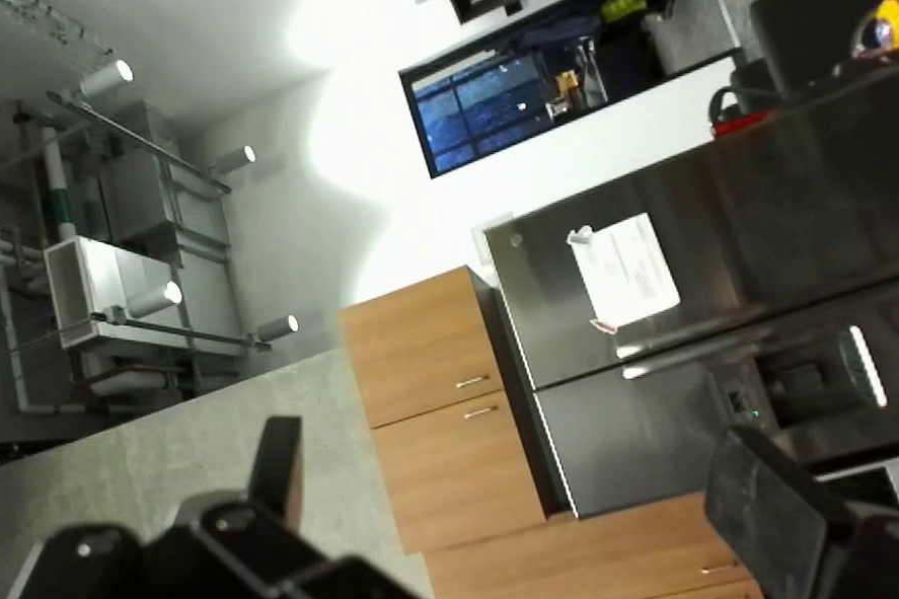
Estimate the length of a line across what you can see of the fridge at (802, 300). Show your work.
Physical size: about 78.6 cm
Opposite edges: (751, 128), (849, 453)
Size in pixels = sqrt((849 - 751)^2 + (453 - 128)^2) = 339 px
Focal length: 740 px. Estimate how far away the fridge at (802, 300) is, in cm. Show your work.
Depth = focal length * physical size / size in pixels = 740 * 78.6 / 339 = 171.6 cm
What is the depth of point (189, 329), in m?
4.428
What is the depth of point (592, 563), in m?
2.047
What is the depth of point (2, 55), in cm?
395.0
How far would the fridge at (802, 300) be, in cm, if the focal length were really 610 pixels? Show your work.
Depth = focal length * physical size / size in pixels = 610 * 78.6 / 339 = 141.4 cm
